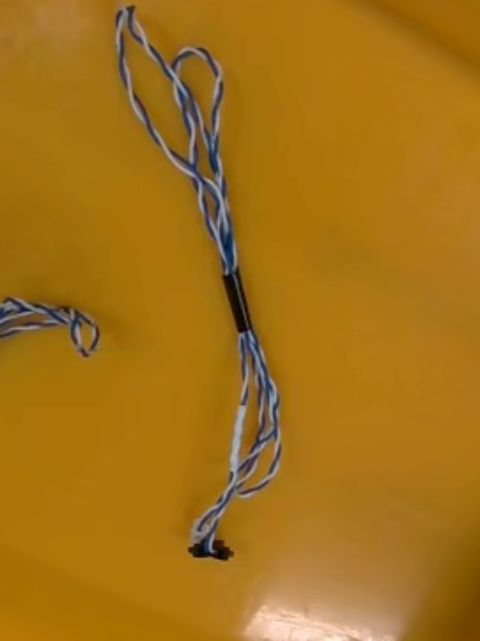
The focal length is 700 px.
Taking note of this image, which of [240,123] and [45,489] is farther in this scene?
[45,489]

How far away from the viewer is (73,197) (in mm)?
212

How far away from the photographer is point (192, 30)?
19.6 centimetres

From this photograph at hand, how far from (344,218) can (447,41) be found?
56 millimetres

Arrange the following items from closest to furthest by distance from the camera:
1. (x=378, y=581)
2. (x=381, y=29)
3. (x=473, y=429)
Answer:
(x=381, y=29), (x=473, y=429), (x=378, y=581)

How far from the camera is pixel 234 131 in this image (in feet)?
0.670

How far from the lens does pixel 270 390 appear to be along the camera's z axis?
8.84 inches

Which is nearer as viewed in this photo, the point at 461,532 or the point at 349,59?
the point at 349,59

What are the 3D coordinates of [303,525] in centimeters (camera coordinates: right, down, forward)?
(2.3, 7.4, 24.8)

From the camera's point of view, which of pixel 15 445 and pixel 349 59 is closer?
pixel 349 59

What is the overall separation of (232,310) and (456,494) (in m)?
0.105

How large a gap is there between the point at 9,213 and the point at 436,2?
13.2 centimetres

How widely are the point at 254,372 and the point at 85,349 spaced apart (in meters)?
0.054

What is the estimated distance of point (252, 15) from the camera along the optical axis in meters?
0.194

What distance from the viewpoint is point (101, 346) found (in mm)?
227

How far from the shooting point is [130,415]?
23.5cm

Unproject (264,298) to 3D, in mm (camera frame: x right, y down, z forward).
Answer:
(8, -7, 220)

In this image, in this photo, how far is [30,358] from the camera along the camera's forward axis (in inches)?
9.04

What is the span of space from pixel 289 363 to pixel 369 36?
10.0 cm

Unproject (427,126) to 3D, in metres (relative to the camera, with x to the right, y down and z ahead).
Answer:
(0.054, -0.056, 0.202)

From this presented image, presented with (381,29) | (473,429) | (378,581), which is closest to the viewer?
(381,29)

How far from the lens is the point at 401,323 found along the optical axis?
221 millimetres

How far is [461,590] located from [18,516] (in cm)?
16.6
